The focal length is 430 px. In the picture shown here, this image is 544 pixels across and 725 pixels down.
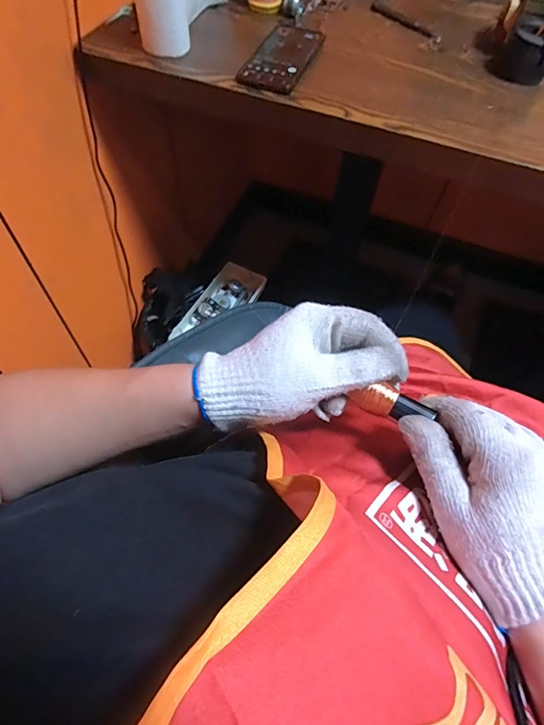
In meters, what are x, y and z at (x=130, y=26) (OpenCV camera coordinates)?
(-0.197, -0.468, 0.595)

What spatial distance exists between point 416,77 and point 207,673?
68.2 cm

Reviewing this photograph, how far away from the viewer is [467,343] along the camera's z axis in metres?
1.224

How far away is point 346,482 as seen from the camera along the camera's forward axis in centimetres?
28.5

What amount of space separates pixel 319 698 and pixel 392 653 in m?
0.038

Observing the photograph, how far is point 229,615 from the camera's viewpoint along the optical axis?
0.511 ft

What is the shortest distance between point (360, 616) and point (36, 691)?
4.94 inches

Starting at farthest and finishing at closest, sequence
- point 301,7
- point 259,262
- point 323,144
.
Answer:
1. point 259,262
2. point 323,144
3. point 301,7

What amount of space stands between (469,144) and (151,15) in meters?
0.411

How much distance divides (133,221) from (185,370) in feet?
2.059

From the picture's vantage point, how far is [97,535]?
0.214m

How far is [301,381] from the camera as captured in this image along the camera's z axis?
0.958 feet

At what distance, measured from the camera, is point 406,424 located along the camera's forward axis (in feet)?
0.950

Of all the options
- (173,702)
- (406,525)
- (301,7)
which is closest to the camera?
(173,702)

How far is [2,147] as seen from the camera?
530 millimetres

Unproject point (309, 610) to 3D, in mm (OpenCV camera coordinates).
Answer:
(15, 101, 174)

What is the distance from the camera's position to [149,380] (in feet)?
1.060

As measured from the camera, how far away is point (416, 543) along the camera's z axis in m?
0.271

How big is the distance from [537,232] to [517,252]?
0.227 ft

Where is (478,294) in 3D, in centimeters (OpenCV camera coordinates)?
(56.4, -18.4, 116.6)

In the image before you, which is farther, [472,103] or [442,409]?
[472,103]

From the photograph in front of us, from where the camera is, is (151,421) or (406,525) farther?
(151,421)

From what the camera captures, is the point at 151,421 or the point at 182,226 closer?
the point at 151,421
